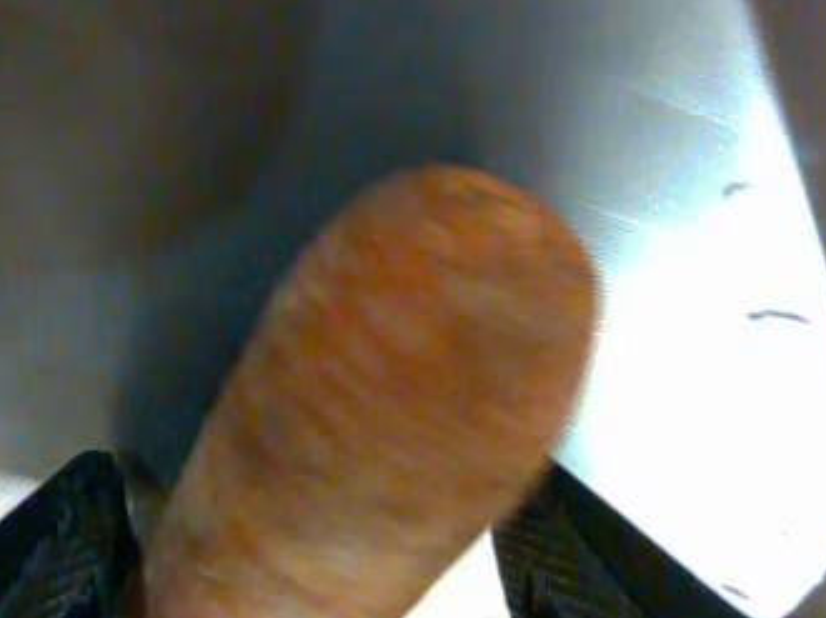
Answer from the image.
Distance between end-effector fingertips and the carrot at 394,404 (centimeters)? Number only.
2.9
